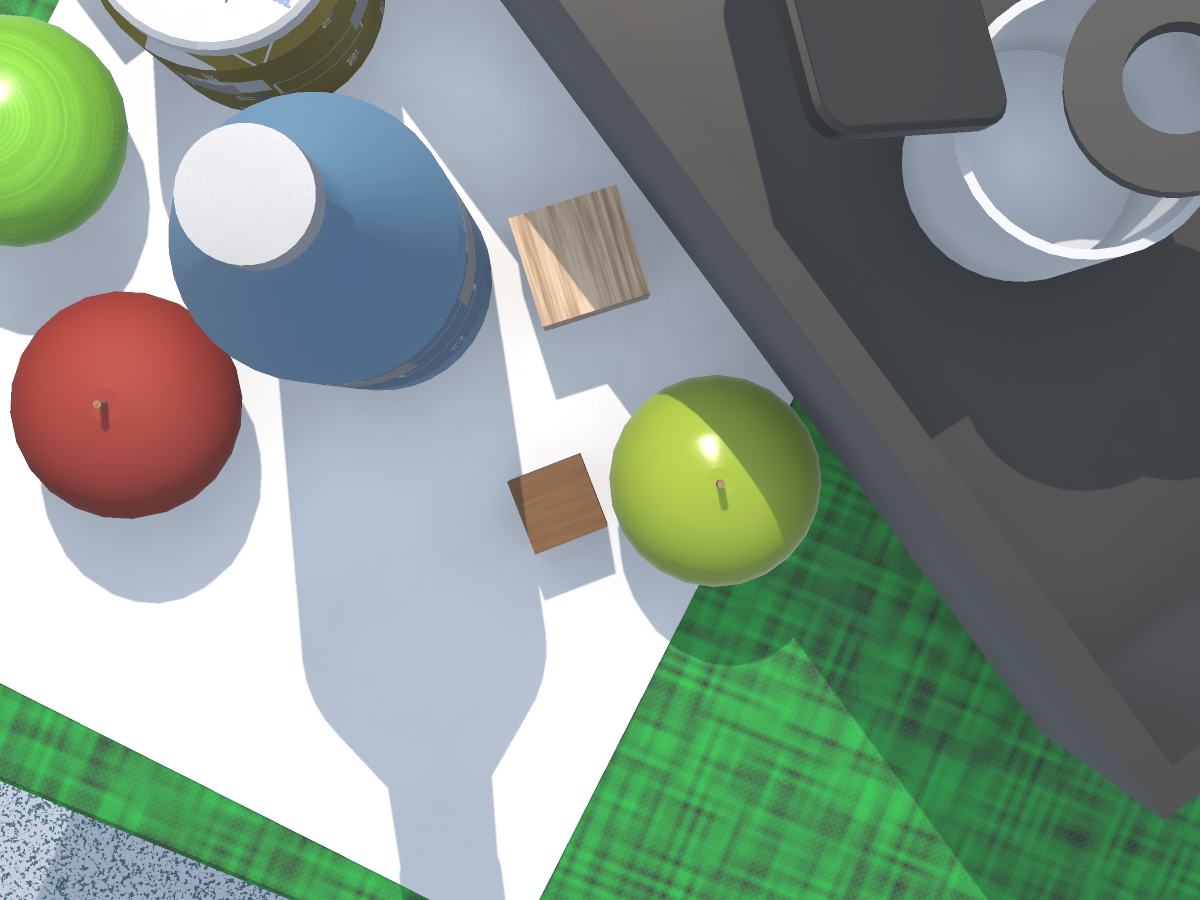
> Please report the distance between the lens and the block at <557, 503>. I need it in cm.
75.3
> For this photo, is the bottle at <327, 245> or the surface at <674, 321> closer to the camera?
bottle at <327, 245>
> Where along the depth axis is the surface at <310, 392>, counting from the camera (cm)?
77.8
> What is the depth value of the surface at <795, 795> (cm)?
78.1
